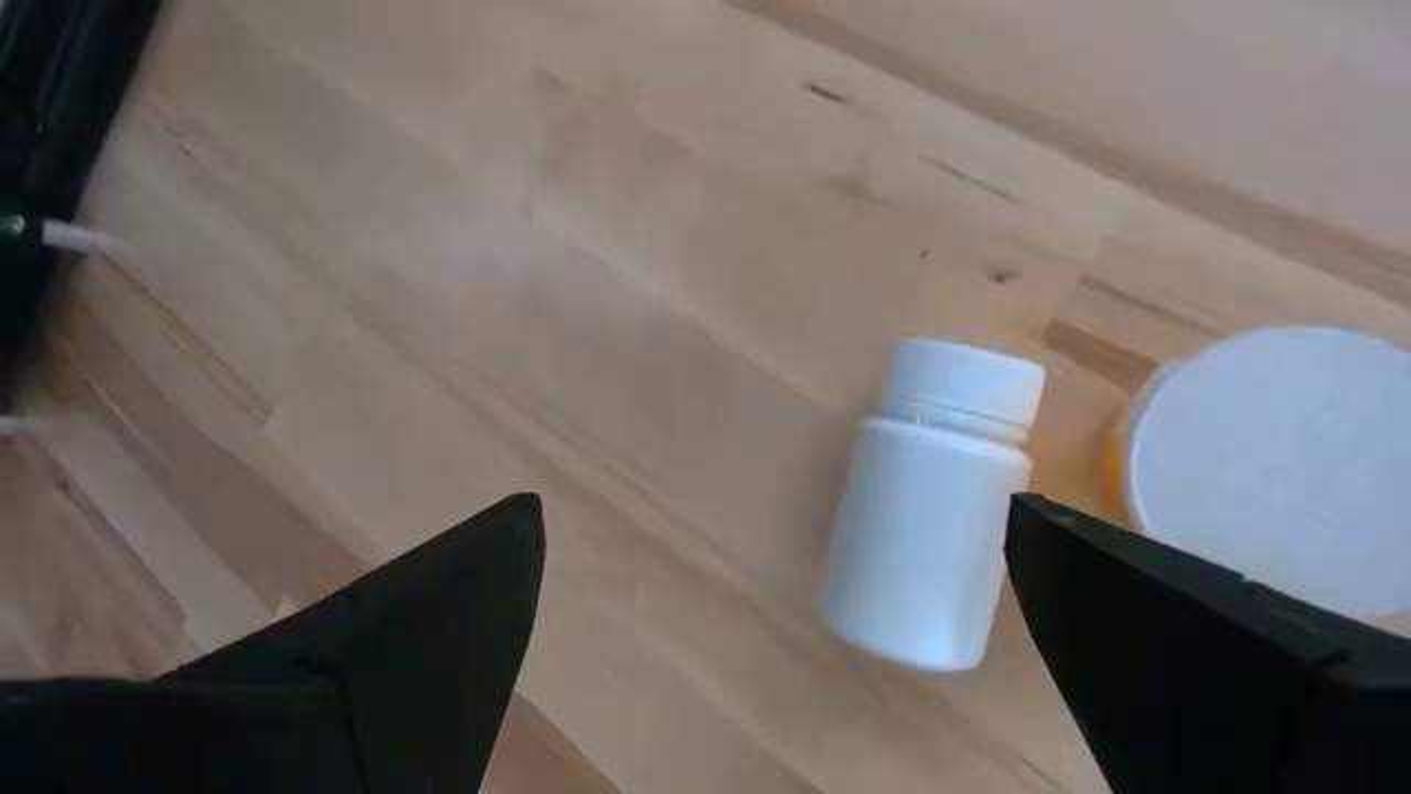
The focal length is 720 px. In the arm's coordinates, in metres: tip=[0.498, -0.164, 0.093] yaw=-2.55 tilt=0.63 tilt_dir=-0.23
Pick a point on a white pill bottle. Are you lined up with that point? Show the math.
White pill bottle: pixel (938, 473)
Where the gripper would land if it went straight down: (879, 499)
Gap right in the picture ≈ 0.014 m
Gap up in the picture ≈ 0.006 m
Picture right, in the arm's axes = (cos(yaw), sin(yaw)) = (cos(-2.55), sin(-2.55)) = (-0.830, -0.558)
Picture up, in the arm's axes = (-sin(yaw), cos(yaw)) = (0.558, -0.830)
Move = gap right × picture right + gap up × picture up = 0.014 × (-0.830, -0.558) + 0.006 × (0.558, -0.830) = (-0.008, -0.013) m
Goal = tip + move = (0.498, -0.164) + (-0.008, -0.013) = (0.490, -0.177) m
Distance to move = √((-0.008)² + (-0.013)²) = 0.015 m
Lined up (within 0.02 m)? 0.015 < 0.02, so yes
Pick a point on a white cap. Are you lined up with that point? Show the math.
White cap: pixel (949, 376)
Where the gripper would land if it went straight down: (879, 499)
Gap right in the picture ≈ 0.016 m
Gap up in the picture ≈ 0.026 m
Picture right, in the arm's axes = (cos(yaw), sin(yaw)) = (cos(-2.55), sin(-2.55)) = (-0.830, -0.558)
Picture up, in the arm's axes = (-sin(yaw), cos(yaw)) = (0.558, -0.830)
Move = gap right × picture right + gap up × picture up = 0.016 × (-0.830, -0.558) + 0.026 × (0.558, -0.830) = (0.001, -0.031) m
Goal = tip + move = (0.498, -0.164) + (0.001, -0.031) = (0.499, -0.195) m
Distance to move = √(0.001² + (-0.031)²) = 0.031 m
Lined up (within 0.02 m)? 0.031 ≥ 0.02, so no
